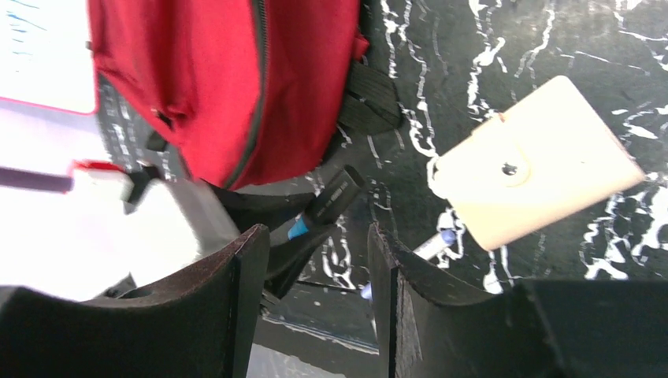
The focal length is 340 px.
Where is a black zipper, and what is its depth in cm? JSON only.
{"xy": [263, 43], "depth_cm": 22.2}
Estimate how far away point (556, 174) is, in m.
0.21
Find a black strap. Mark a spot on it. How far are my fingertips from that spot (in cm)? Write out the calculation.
Where the fingertips would meet: at (316, 233), depth ≈ 14.9 cm
Black strap: at (369, 114), depth ≈ 29.7 cm
Forward = object depth - fingertip depth = 29.7 - 14.9 = 14.8 cm
Right of the fingertips ≈ 3.8 cm
Down from the fingertips ≈ -8.5 cm
Distance = sqrt(forward^2 + right^2 + down^2) = sqrt(14.8^2 + 3.8^2 + (-8.5)^2) = 17.5 cm
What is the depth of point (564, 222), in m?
0.23
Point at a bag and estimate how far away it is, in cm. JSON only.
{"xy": [228, 68], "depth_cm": 29.1}
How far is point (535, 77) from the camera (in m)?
0.22
